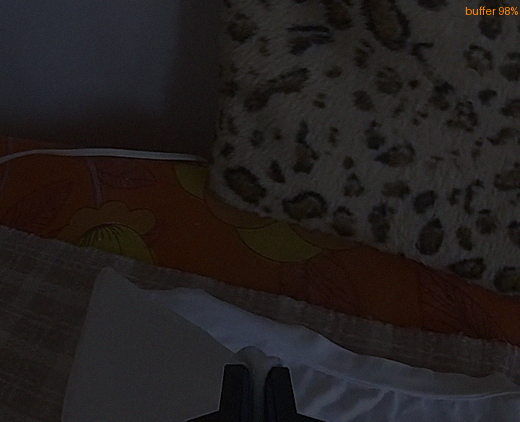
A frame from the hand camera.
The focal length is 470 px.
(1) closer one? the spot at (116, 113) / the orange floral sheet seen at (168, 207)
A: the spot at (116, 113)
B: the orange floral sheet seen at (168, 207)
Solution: B
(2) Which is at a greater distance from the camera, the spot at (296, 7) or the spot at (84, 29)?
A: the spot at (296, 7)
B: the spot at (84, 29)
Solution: B
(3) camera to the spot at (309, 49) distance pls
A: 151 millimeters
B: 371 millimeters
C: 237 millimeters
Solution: C
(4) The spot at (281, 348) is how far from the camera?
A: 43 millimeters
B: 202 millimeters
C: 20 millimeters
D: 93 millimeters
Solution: B
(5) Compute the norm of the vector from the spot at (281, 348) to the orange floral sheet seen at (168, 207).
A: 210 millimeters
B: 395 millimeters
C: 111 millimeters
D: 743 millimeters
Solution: C
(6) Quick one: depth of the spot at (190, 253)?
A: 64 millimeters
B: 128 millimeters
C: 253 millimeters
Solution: C
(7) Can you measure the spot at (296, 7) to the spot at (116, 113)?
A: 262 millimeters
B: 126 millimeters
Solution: A
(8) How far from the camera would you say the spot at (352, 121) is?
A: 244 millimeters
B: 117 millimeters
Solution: A
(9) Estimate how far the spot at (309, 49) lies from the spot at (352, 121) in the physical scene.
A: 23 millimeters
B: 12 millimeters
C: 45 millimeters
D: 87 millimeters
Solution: C
